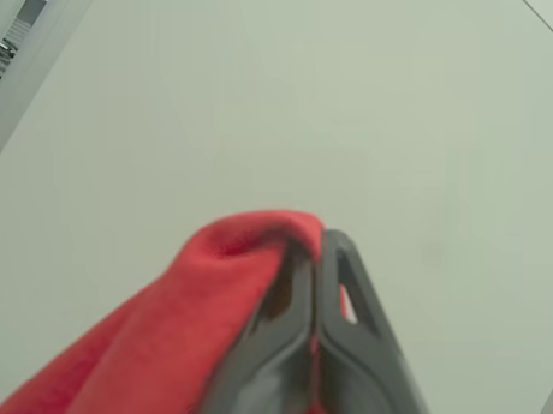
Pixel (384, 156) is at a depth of 82.6 centimetres.
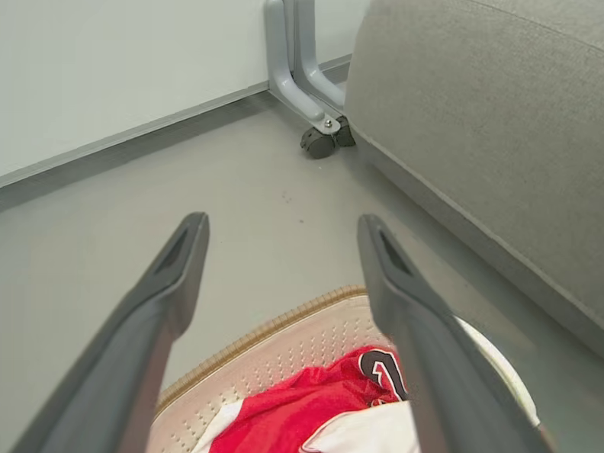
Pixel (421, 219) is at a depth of 61.7 centimetres.
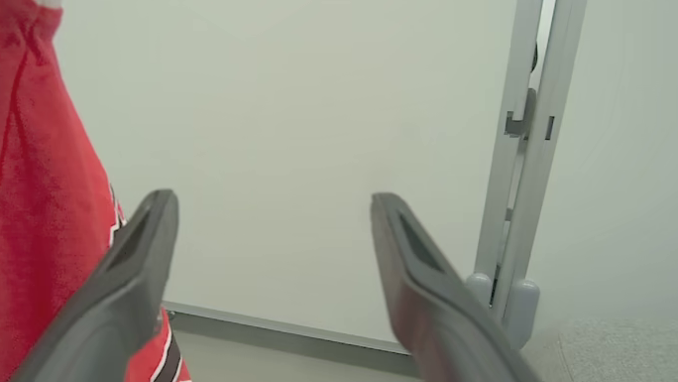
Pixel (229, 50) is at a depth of 76.2 centimetres.
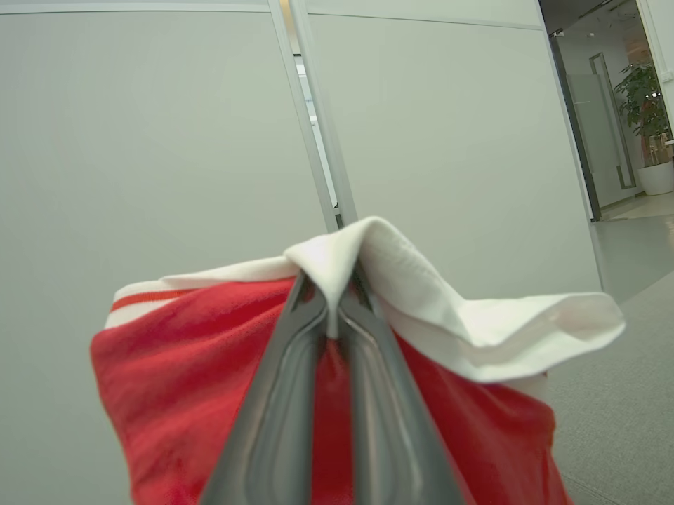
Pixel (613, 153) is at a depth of 437.9 centimetres.
